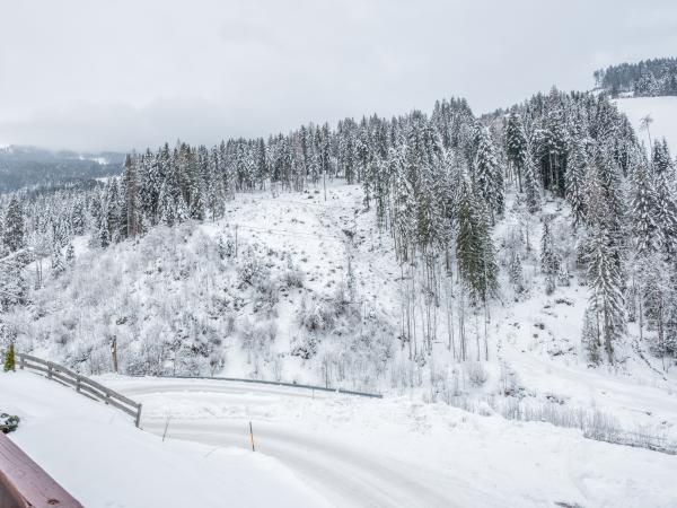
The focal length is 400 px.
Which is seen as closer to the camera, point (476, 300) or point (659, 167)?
point (476, 300)

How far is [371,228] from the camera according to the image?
77.9 m

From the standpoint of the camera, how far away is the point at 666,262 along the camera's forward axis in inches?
1880

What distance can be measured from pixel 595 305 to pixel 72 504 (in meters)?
49.9

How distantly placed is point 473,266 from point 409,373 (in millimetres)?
16995

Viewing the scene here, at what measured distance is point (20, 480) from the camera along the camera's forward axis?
7.16ft

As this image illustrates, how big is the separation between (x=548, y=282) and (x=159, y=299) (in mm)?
50103

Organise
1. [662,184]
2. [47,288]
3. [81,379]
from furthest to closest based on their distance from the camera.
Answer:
1. [47,288]
2. [662,184]
3. [81,379]

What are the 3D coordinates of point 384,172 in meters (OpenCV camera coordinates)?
(8.32, -14.89, 73.56)

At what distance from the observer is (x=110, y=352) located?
4131 cm

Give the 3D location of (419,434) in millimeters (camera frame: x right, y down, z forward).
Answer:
(3081, 6873, 15430)

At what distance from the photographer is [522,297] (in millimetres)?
53562

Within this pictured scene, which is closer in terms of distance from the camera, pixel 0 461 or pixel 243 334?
pixel 0 461

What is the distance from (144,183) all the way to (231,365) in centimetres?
5034

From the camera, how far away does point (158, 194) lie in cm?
7638

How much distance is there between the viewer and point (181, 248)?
2415 inches

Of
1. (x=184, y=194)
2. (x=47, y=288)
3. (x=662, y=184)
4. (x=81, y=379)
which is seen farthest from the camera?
(x=184, y=194)

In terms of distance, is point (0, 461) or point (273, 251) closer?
point (0, 461)

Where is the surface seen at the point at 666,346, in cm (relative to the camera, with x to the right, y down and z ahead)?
(3329, 934, 4103)

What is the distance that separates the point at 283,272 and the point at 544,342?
3332 centimetres

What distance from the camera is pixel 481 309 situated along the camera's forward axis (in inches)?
2119

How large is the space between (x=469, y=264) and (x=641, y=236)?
20340mm

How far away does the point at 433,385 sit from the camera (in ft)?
129
